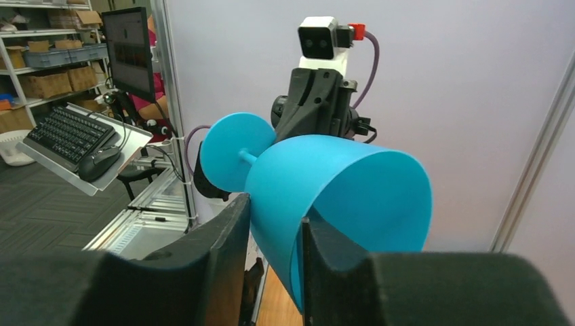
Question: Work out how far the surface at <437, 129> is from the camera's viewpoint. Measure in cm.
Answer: About 79.8 centimetres

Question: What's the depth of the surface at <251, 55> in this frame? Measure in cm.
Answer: About 76.9 centimetres

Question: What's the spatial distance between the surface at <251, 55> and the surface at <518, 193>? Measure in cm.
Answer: About 85.5 centimetres

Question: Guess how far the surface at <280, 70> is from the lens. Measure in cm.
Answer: About 77.8 centimetres

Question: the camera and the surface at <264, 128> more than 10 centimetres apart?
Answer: Yep

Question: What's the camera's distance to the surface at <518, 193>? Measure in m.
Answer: About 0.838 metres

